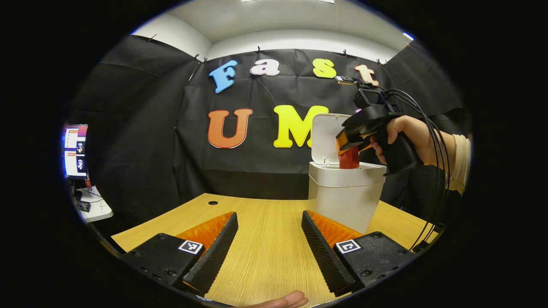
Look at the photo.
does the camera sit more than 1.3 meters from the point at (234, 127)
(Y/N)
N
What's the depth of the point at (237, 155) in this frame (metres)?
0.764
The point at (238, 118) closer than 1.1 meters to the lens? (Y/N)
Y
